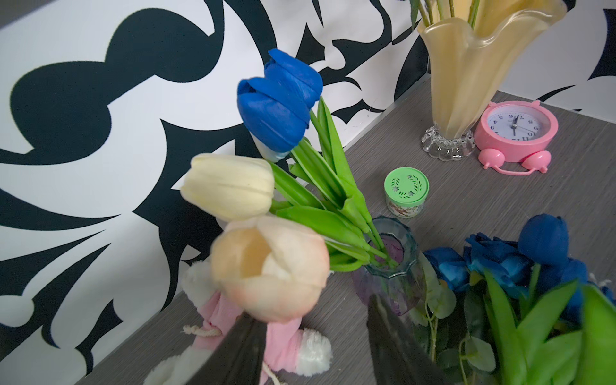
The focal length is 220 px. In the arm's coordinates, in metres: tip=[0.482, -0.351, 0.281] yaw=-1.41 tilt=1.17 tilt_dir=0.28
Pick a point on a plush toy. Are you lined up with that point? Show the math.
Plush toy: at (298, 350)
Going straight down, the gripper lands at: (314, 306)
Error right in the image ≈ -0.080 m
Error up in the image ≈ 0.000 m
Image right, in the arm's axes = (cos(yaw), sin(yaw)) = (cos(-1.41), sin(-1.41)) = (0.160, -0.987)
Image up, in the arm's axes = (-sin(yaw), cos(yaw)) = (0.987, 0.160)
Move = error right × image right + error up × image up = -0.080 × (0.160, -0.987) + 0.000 × (0.987, 0.160) = (-0.013, 0.079) m
New position = tip + move = (0.482, -0.351) + (-0.013, 0.079) = (0.469, -0.272) m
Length of the move = √((-0.013)² + 0.079²) = 0.080 m
Lined up (within 0.02 m)? 0.080 ≥ 0.02, so no
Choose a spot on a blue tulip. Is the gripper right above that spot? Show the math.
Blue tulip: at (287, 70)
Going straight down, the gripper lands at: (314, 306)
Error right in the image ≈ -0.004 m
Error up in the image ≈ 0.120 m
Image right, in the arm's axes = (cos(yaw), sin(yaw)) = (cos(-1.41), sin(-1.41)) = (0.160, -0.987)
Image up, in the arm's axes = (-sin(yaw), cos(yaw)) = (0.987, 0.160)
Move = error right × image right + error up × image up = -0.004 × (0.160, -0.987) + 0.120 × (0.987, 0.160) = (0.118, 0.023) m
New position = tip + move = (0.482, -0.351) + (0.118, 0.023) = (0.600, -0.328) m
Length of the move = √(0.118² + 0.023²) = 0.120 m
Lined up (within 0.02 m)? 0.120 ≥ 0.02, so no
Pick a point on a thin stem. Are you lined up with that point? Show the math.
Thin stem: at (463, 338)
Going straight down, the gripper lands at: (314, 306)
Error right in the image ≈ 0.113 m
Error up in the image ≈ 0.007 m (as if seen from straight overhead; perspective puts the point's pixel below the landing spot)
Image right, in the arm's axes = (cos(yaw), sin(yaw)) = (cos(-1.41), sin(-1.41)) = (0.160, -0.987)
Image up, in the arm's axes = (-sin(yaw), cos(yaw)) = (0.987, 0.160)
Move = error right × image right + error up × image up = 0.113 × (0.160, -0.987) + 0.007 × (0.987, 0.160) = (0.025, -0.110) m
New position = tip + move = (0.482, -0.351) + (0.025, -0.110) = (0.507, -0.461) m
Length of the move = √(0.025² + (-0.110)²) = 0.113 m
Lined up (within 0.02 m)? 0.113 ≥ 0.02, so no
